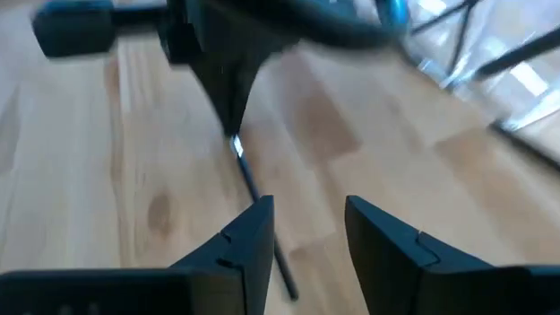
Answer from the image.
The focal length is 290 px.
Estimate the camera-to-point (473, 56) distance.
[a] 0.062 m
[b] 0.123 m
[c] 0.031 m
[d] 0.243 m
[d]

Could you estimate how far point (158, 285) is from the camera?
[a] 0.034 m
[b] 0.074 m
[a]

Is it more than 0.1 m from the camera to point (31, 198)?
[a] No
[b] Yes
[b]

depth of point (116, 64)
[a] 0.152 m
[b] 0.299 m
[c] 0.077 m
[b]

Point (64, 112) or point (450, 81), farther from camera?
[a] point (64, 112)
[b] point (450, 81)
[a]

